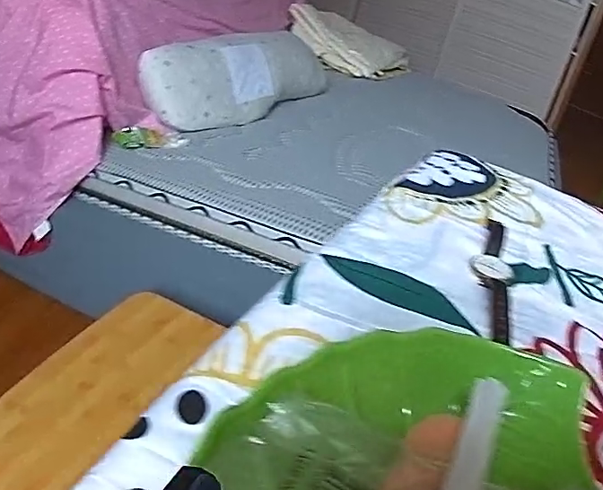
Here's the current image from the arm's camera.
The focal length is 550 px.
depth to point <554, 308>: 352 millimetres
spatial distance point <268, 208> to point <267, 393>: 915 millimetres
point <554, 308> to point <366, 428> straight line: 224 millimetres
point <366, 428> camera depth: 189 millimetres
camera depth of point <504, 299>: 335 millimetres
